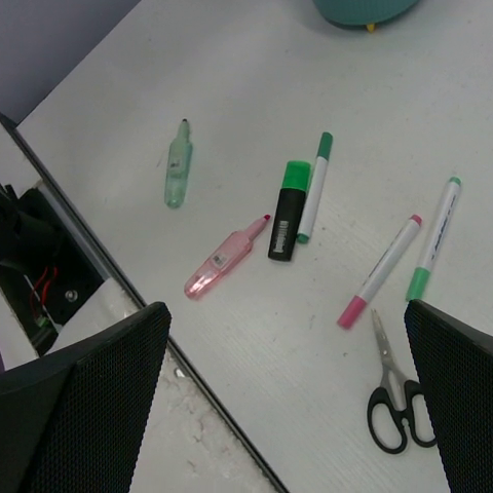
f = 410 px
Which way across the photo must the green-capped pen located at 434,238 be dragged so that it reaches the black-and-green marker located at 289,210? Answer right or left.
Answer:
Left.
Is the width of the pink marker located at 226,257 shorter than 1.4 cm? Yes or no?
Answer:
No.
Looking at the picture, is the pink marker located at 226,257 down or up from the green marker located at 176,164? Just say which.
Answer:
Down.
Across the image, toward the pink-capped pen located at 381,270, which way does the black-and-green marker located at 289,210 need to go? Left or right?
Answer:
Right.
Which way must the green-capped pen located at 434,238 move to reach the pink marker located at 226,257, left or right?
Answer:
Left.
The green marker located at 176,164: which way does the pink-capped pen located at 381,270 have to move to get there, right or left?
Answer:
Left.
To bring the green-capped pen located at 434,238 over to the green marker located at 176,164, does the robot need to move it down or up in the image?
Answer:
Up.
